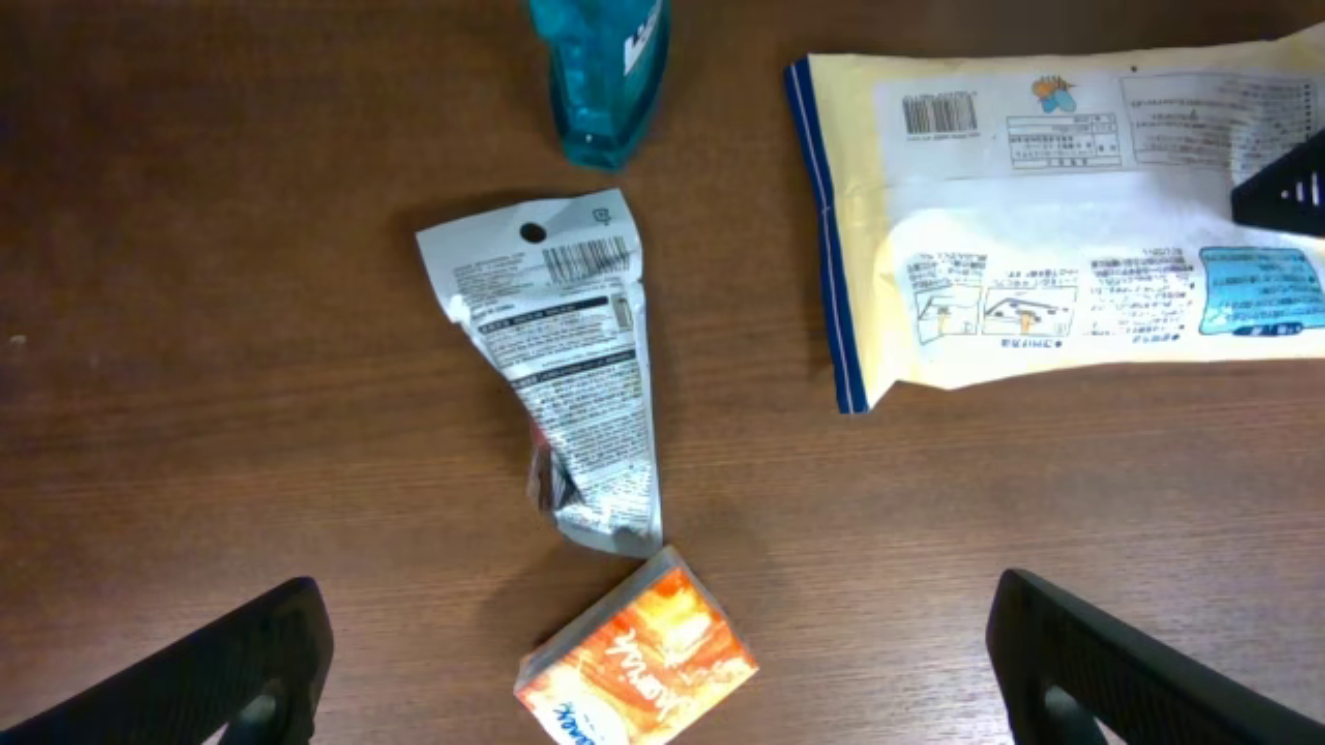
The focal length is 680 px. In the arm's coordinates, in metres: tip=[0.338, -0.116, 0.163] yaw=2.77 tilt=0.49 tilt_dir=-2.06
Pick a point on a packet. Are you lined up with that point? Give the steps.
Packet: at (1038, 249)
Going straight down, the gripper lands at: (634, 478)
Error right in the image ≈ 0.143 m
Error up in the image ≈ 0.084 m
Image right, in the arm's axes = (cos(yaw), sin(yaw)) = (cos(2.77), sin(2.77)) = (-0.932, 0.363)
Image up, in the arm's axes = (-sin(yaw), cos(yaw)) = (-0.363, -0.932)
Move = error right × image right + error up × image up = 0.143 × (-0.932, 0.363) + 0.084 × (-0.363, -0.932) = (-0.164, -0.026) m
Target = tip + move = (0.338, -0.116) + (-0.164, -0.026) = (0.174, -0.142) m
Distance to move = √((-0.164)² + (-0.026)²) = 0.166 m
Lined up (within 0.02 m)? 0.166 ≥ 0.02, so no
